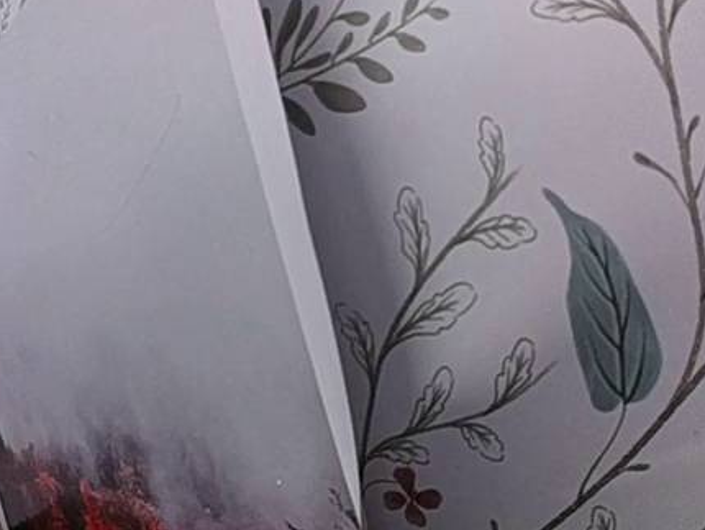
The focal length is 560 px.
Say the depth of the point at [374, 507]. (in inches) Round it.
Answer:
Somewhere near 4 in.
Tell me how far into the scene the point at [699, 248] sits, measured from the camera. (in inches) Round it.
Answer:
About 3 in.
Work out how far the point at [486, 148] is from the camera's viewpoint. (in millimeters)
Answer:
It's 90 mm away.
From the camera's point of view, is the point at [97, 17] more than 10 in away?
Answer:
Nope.
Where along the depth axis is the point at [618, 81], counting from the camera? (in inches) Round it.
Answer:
Depth: 3 in.
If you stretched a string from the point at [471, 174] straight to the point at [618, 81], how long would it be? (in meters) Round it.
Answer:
My estimate is 0.03 m.
